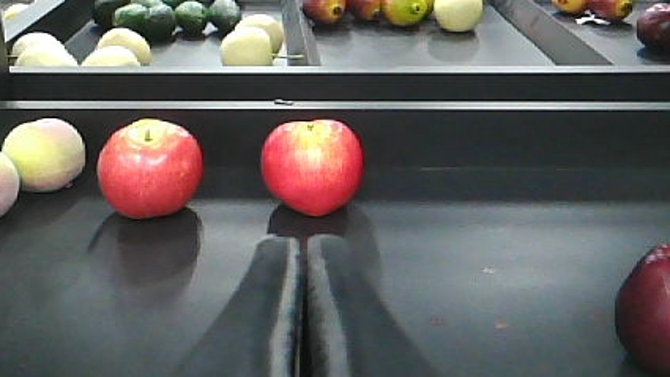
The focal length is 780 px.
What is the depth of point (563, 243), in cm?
70.3
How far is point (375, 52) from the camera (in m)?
1.25
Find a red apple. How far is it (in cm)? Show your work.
Pixel: (152, 160)
Edges: (98, 168), (202, 168)
Size in pixels = 202 - 98 = 104 px
True size ≈ 9.6 cm
Distance = focal length * true size / size in pixels = 780 * 9.6 / 104 = 72.0 cm
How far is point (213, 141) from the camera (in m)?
0.85
